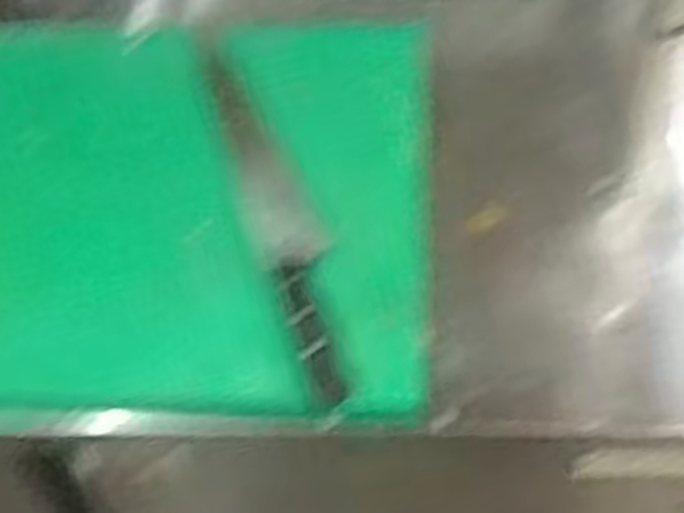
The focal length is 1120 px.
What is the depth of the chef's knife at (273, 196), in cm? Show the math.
Edge pixels: (209, 26), (335, 412)
Physical size across the line of sight ≈ 33.2 cm
Apparent size = sqrt((335 - 209)^2 + (412 - 26)^2) = 406 px
Depth = focal length * physical size / apparent size = 1120 * 33.2 / 406 = 91.6 cm
